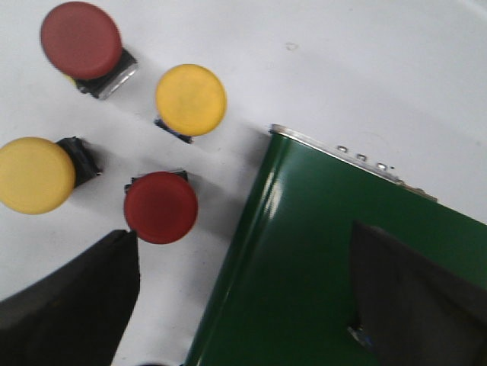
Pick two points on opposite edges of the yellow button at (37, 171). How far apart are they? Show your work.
Real size ≈ 3.6 cm
Edge pixels: (37, 138), (37, 213)
Size in the image = 213 − 138 = 75 px
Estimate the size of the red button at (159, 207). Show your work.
Real size ≈ 3.7 cm
Edge pixels: (124, 207), (197, 207)
Size in the image = 197 − 124 = 73 px
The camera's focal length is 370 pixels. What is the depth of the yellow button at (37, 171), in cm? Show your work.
Distance from the camera = focal length × real size / size in the image = 370 × 3.6 / 75 = 17.8 cm
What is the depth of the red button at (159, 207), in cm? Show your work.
Distance from the camera = focal length × real size / size in the image = 370 × 3.7 / 73 = 18.8 cm
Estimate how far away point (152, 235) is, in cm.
19.5
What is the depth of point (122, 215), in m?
0.263
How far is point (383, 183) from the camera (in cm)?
22.7
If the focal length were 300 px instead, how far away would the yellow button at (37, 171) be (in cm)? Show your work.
Distance from the camera = focal length × real size / size in the image = 300 × 3.6 / 75 = 14.4 cm
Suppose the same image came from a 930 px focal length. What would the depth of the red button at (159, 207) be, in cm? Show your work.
Distance from the camera = focal length × real size / size in the image = 930 × 3.7 / 73 = 47.1 cm
